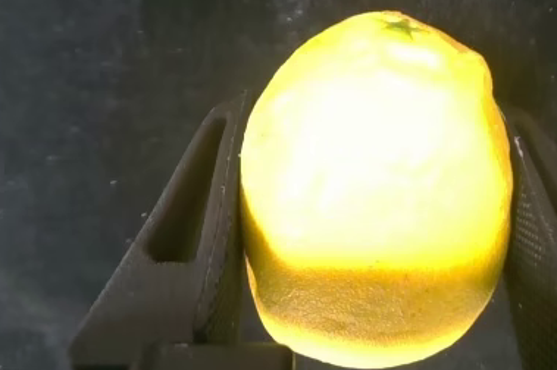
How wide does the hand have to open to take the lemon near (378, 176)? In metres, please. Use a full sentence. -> The real-world width of the lemon near (378, 176) is close to 0.059 m.
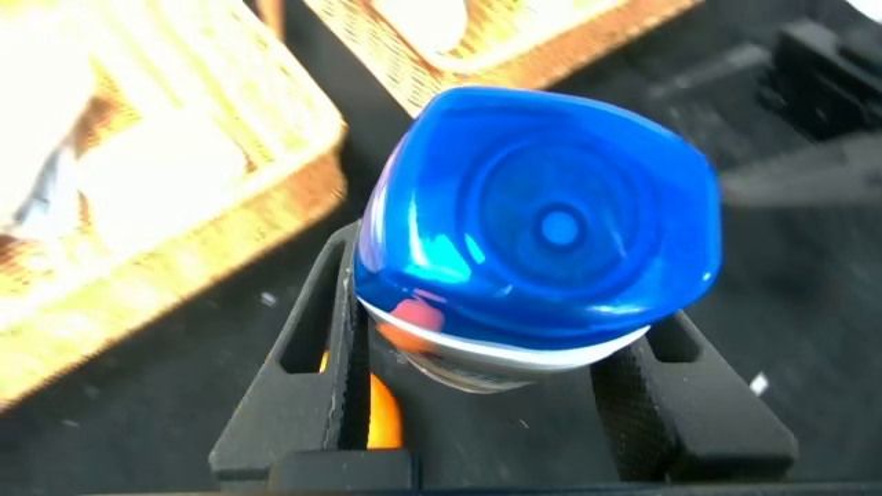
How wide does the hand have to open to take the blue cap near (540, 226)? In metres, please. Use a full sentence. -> The real-world width of the blue cap near (540, 226) is close to 0.051 m.
